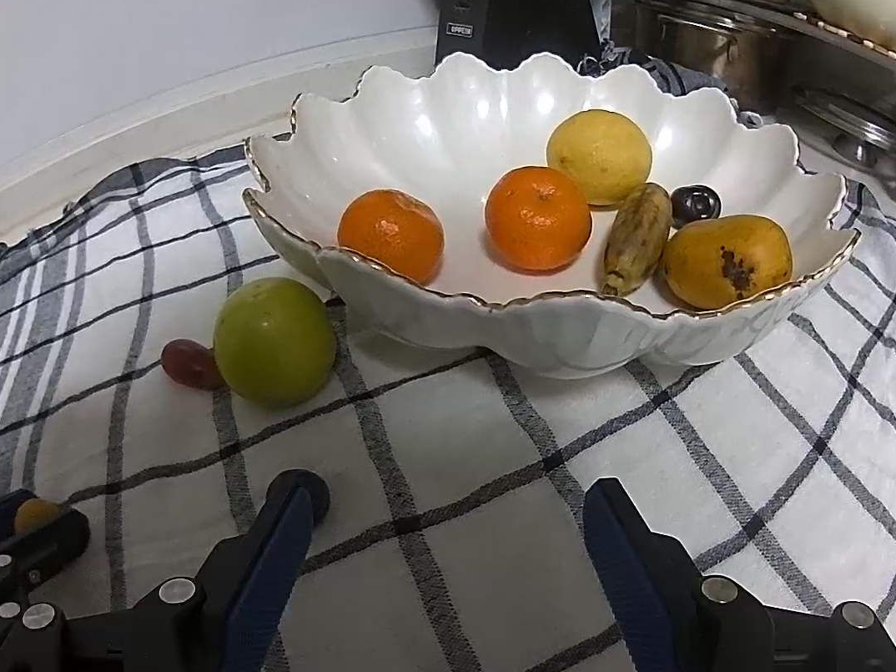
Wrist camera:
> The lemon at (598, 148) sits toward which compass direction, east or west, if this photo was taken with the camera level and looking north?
east
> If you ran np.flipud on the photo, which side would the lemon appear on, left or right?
right
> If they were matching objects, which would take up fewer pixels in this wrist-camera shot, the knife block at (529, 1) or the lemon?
the knife block
